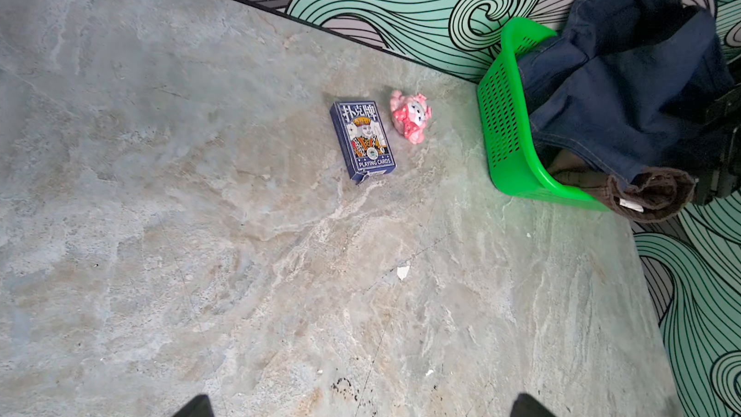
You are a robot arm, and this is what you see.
Considering only the vertical axis of the image, is the pink toy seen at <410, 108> down or up from the basket seen at <520, 177>?
[1] down
[2] up
Answer: [2] up
Does moving the gripper forward 30 inches result in the fingertips stopping short of the pink toy?
[1] No
[2] Yes
Answer: [1] No
What's the sideways direction that gets the gripper clear of the pink toy?
[1] right
[2] left
Answer: [2] left
Tell me: left or right, which way does the basket seen at <520, 177> have to move in this photo to be in line with the gripper?
[1] right
[2] left
Answer: [2] left
fingertips past the basket seen at <520, 177> after moving the gripper 30 inches forward?
[1] No
[2] Yes
Answer: [2] Yes
